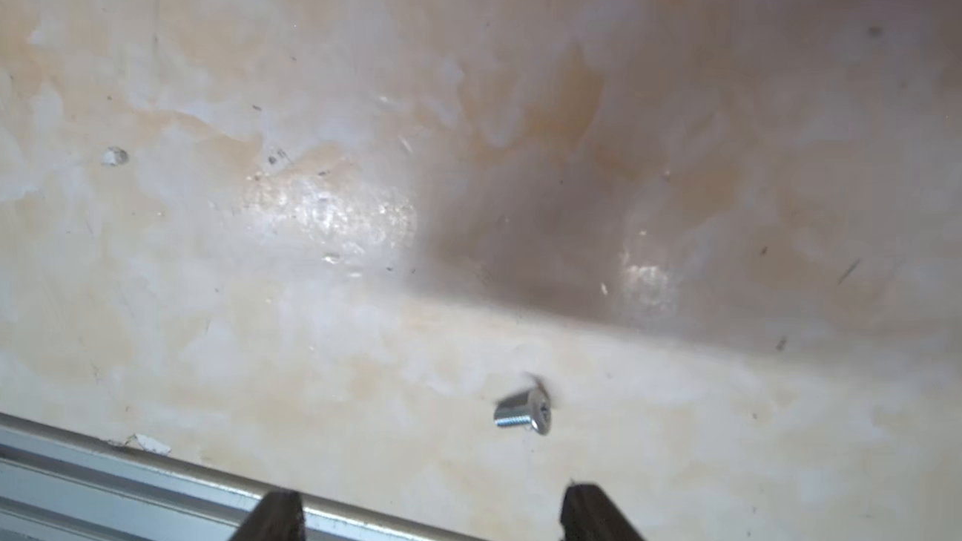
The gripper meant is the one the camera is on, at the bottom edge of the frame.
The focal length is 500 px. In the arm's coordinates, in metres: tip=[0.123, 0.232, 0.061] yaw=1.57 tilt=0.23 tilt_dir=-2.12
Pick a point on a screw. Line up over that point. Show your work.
Screw: pixel (522, 407)
Where the gripper would land: (465, 361)
Gap right in the picture ≈ 0.017 m
Gap up in the picture ≈ -0.012 m
Picture right, in the arm's axes = (cos(yaw), sin(yaw)) = (cos(1.57), sin(1.57)) = (0.001, 1.000)
Picture up, in the arm's axes = (-sin(yaw), cos(yaw)) = (-1.000, 0.001)
Move = gap right × picture right + gap up × picture up = 0.017 × (0.001, 1.000) + (-0.012) × (-1.000, 0.001) = (0.012, 0.017) m
New position = tip + move = (0.123, 0.232) + (0.012, 0.017) = (0.135, 0.249) m
Length of the move = √(0.012² + 0.017²) = 0.021 m
Lined up to begin with (within 0.02 m)? 0.021 ≥ 0.02, so no
